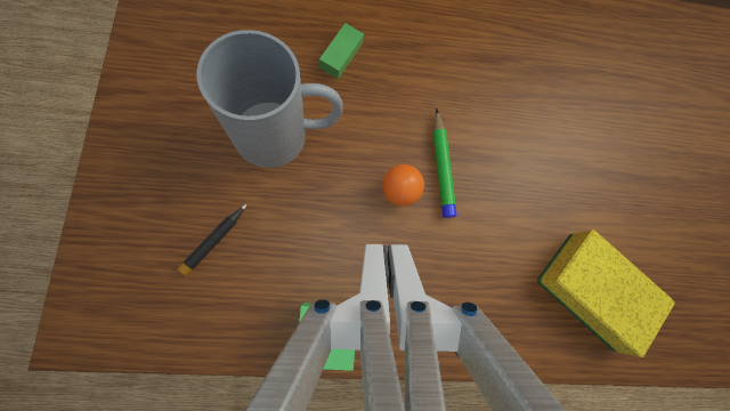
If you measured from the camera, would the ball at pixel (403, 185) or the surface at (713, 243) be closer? The ball at pixel (403, 185) sits closer.
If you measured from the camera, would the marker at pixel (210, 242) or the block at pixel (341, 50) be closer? The marker sits closer.
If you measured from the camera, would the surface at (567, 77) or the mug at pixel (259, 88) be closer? The mug at pixel (259, 88) sits closer.
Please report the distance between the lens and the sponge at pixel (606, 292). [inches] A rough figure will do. It's about 14 in away.
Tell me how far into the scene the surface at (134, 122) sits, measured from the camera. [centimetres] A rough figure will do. The camera is 36 cm from the surface at (134, 122).
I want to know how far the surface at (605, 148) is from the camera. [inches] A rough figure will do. It's 17 in away.
